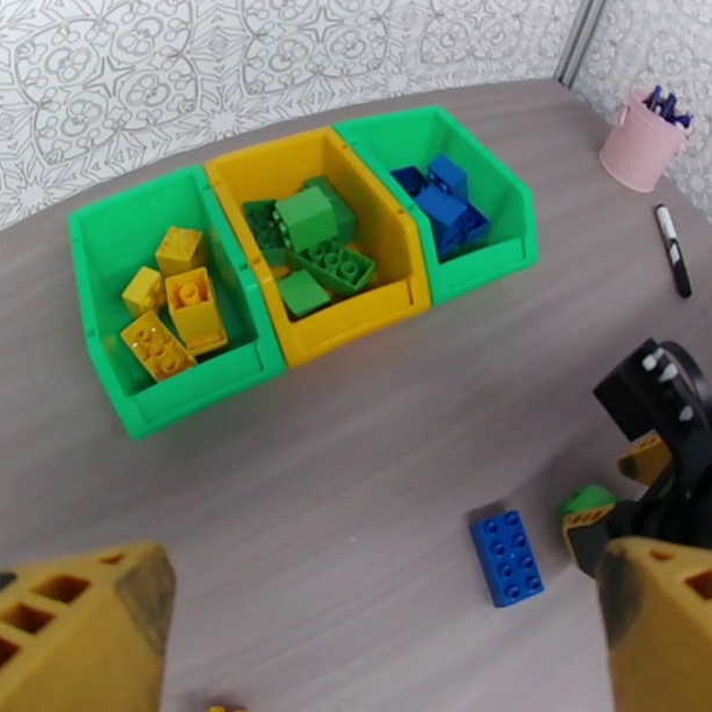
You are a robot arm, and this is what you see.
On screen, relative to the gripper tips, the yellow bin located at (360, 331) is higher.
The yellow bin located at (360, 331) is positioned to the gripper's left.
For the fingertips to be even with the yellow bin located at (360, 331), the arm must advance 10 inches.
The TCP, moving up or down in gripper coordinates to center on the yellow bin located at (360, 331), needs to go 3 inches down.
